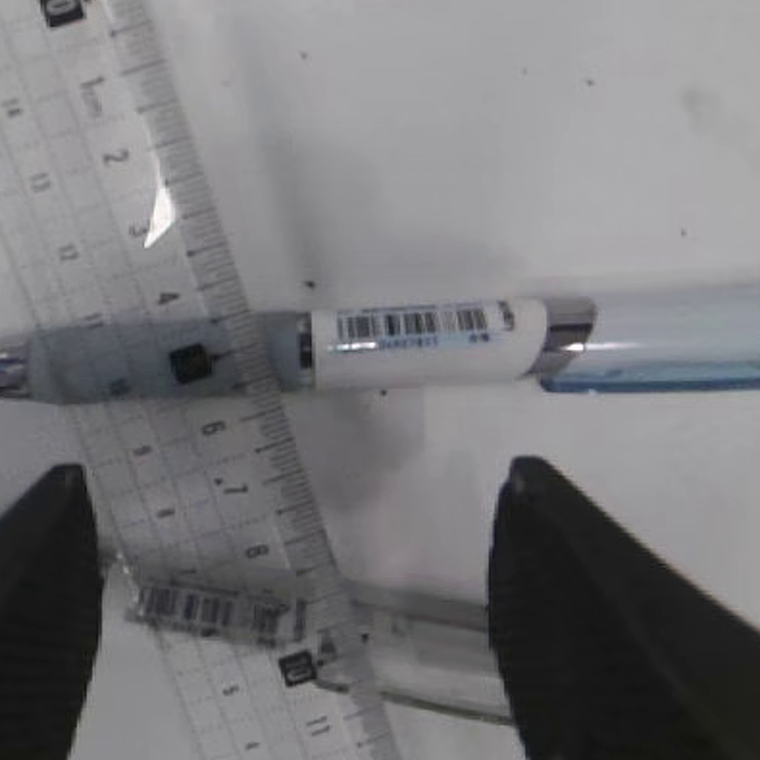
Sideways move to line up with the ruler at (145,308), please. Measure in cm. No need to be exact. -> left 2
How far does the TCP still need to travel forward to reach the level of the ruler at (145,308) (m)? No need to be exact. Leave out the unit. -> 0.02
